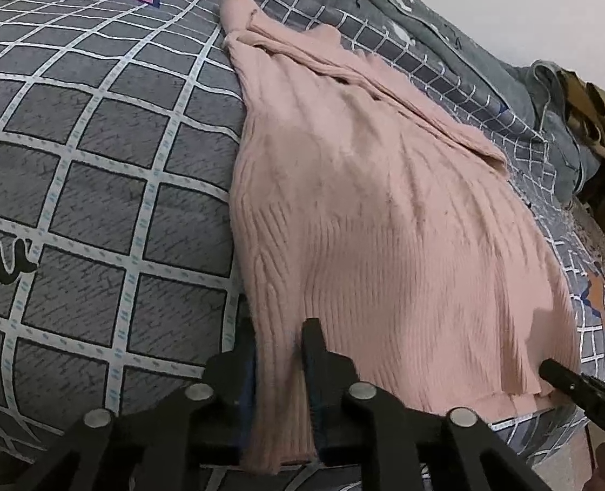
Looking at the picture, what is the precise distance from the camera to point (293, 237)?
131 millimetres

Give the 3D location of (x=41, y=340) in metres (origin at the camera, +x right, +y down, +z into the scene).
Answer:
(-0.091, 0.034, 0.087)

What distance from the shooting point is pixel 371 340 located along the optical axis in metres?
0.134

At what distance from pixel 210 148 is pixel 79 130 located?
0.065 m

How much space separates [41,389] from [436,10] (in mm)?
1113

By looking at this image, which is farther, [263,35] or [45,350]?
[263,35]

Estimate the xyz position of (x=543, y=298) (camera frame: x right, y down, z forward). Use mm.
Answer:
(210, 45, 230)

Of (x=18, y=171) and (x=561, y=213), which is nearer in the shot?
(x=18, y=171)

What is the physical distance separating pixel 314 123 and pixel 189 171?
0.082m

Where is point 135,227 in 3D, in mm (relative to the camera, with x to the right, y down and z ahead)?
(-67, -7, 122)

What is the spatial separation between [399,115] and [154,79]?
21.3cm

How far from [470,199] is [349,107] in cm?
11.1

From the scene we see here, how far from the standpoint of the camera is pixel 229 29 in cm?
26.0

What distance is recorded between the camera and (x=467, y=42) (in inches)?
23.94

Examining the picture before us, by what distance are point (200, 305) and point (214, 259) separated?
20 mm

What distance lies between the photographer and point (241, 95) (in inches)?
7.29

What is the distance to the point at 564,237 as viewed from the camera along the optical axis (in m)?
0.406

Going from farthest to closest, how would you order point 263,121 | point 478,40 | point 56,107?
point 478,40 > point 263,121 > point 56,107

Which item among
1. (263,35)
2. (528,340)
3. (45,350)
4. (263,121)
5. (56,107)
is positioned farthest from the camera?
(263,35)

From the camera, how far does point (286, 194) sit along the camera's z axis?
5.60 inches

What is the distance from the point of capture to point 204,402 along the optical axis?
0.232 feet

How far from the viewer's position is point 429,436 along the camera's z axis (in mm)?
67

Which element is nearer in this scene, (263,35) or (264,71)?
(264,71)
